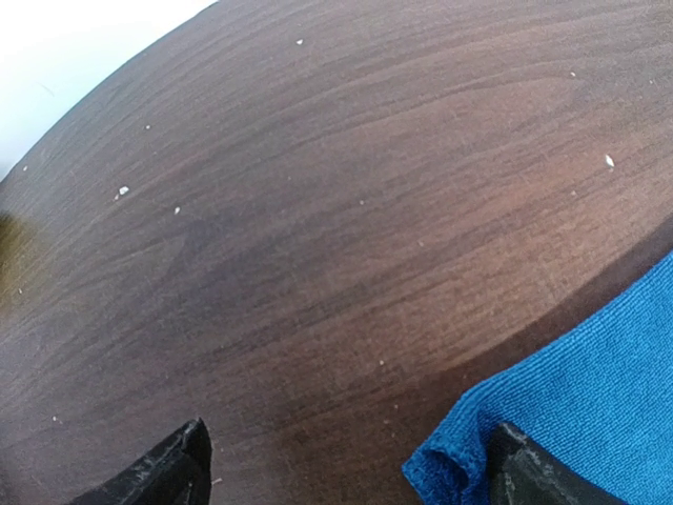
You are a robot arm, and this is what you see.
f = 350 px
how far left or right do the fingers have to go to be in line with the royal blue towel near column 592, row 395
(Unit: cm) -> Right 7.6 cm.
